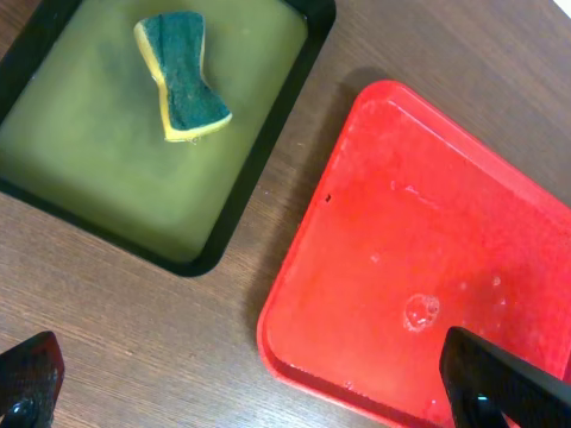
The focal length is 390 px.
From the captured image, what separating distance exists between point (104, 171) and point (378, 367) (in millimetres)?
308

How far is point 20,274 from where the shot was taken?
26.1 centimetres

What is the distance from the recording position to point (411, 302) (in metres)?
0.402

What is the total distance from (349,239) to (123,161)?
0.214 m

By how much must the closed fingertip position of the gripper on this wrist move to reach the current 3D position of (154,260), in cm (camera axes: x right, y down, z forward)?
(-9.3, 0.2, 19.7)

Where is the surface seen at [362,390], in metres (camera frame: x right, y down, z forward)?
(0.072, 0.168, 0.373)

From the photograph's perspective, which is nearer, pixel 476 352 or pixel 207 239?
pixel 476 352

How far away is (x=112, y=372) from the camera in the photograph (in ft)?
0.931

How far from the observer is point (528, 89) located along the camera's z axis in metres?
0.492

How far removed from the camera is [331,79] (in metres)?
0.377

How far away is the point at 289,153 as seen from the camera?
0.355m

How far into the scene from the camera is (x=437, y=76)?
1.418ft

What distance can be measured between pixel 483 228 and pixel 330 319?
21.4cm

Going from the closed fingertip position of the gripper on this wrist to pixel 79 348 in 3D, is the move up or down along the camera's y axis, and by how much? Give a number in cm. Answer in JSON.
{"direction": "down", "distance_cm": 6.7}

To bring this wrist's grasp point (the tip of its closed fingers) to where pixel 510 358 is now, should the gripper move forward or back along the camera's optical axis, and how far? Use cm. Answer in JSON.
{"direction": "back", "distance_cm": 1.7}

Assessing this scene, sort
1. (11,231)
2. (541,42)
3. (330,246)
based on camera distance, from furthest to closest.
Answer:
(541,42) → (330,246) → (11,231)

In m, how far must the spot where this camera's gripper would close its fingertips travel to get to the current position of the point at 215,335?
0.239

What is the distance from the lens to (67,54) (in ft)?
0.905

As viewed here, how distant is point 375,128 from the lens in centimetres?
39.3

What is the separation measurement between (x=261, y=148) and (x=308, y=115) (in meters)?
0.070

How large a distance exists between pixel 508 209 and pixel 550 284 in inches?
4.40

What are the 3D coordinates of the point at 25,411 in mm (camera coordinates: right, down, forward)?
(-56, 43, 78)

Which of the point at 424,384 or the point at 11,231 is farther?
the point at 424,384

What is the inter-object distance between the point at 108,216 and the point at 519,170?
1.499ft

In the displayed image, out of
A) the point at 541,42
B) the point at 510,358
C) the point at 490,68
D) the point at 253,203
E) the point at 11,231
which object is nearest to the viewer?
the point at 510,358

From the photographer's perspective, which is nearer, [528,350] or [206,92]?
[206,92]

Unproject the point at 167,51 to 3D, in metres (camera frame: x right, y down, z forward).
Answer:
(-0.090, -0.123, 0.285)
